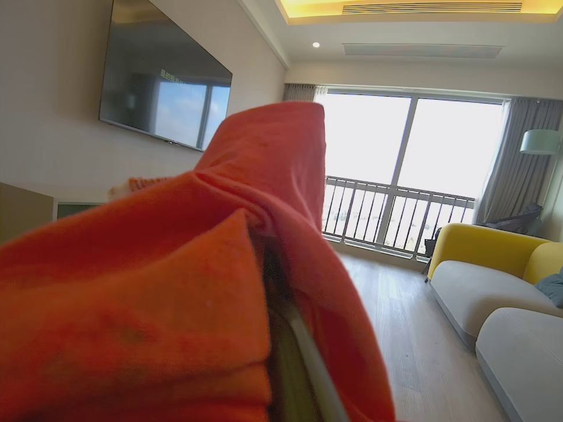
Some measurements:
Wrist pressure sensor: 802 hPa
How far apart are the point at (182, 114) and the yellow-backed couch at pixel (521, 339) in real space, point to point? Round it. Around 2.1 m
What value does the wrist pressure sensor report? 802 hPa
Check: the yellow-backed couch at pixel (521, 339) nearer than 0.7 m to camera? Nope
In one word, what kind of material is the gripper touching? Fabric
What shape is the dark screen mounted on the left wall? It is a flat rectangle.
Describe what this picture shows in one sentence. A piece of orange-red cloth is held up close to the camera in a bright living room with a wall-mounted TV, a yellow and grey couch, and a large window with a railing.
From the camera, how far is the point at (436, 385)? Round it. Around 1.3 m
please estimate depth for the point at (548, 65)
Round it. Around 3.0 m
